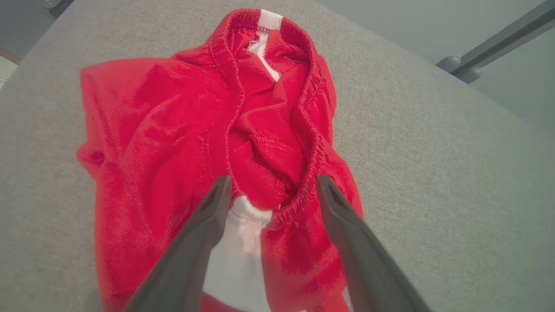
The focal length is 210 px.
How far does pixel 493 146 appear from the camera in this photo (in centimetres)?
24.2

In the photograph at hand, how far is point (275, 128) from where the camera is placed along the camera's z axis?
0.14 metres

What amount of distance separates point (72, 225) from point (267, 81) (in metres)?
0.16

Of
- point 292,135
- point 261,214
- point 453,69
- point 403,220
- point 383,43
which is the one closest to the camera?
point 261,214

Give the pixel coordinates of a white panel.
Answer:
[239, 255]

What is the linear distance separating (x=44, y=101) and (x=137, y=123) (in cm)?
8.8

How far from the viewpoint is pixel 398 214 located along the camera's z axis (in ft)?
0.59

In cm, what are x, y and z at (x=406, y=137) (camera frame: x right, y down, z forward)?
(12.5, -3.0, 20.6)

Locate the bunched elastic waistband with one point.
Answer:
[304, 173]

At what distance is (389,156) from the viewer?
193 millimetres

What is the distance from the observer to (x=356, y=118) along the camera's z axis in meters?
0.20

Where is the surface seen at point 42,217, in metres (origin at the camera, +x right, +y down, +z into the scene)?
(-0.148, 0.031, 0.125)

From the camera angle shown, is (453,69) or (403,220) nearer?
(403,220)

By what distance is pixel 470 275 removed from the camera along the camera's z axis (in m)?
0.18

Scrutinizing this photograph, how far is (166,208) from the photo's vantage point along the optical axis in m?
0.12

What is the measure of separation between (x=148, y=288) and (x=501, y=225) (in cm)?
30.8

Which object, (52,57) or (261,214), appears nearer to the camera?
(261,214)

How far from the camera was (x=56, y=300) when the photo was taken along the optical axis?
0.12m

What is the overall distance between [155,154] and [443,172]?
24.9 cm
